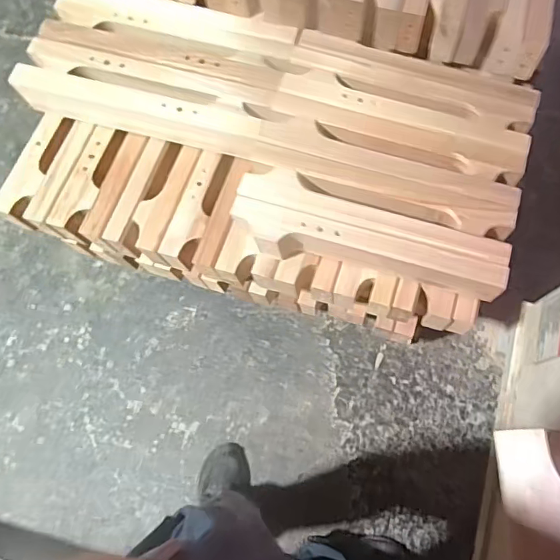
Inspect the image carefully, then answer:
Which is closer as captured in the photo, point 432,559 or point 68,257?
point 432,559

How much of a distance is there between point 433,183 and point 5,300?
4.059ft

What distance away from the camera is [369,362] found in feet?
4.269

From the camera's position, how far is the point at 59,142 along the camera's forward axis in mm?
1113

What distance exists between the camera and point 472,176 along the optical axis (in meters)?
0.885

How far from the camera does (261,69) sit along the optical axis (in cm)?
100.0

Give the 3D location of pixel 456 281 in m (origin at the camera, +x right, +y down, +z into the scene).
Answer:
(0.325, 0.003, 0.849)

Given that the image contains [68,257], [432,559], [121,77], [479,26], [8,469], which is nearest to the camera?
[479,26]

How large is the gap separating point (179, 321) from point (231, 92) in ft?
2.203

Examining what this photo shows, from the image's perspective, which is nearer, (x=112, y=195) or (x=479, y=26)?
(x=479, y=26)

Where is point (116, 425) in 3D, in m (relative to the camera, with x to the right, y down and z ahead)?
(-0.421, 0.383, 1.359)

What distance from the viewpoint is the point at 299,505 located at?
1.230 meters

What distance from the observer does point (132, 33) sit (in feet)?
3.509

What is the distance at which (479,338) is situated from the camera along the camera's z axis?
129.3 cm

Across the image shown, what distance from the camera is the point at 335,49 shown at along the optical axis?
100.3cm

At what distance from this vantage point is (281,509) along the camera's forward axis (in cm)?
123.1

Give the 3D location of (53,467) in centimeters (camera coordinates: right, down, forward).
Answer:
(-56.8, 48.0, 134.7)

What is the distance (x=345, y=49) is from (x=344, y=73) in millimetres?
66

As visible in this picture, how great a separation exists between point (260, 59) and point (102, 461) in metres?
1.065

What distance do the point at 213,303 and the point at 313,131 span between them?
638 mm

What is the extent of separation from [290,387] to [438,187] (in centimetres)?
69.0

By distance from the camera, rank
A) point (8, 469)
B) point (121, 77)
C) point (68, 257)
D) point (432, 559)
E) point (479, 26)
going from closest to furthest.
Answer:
1. point (479, 26)
2. point (121, 77)
3. point (432, 559)
4. point (8, 469)
5. point (68, 257)
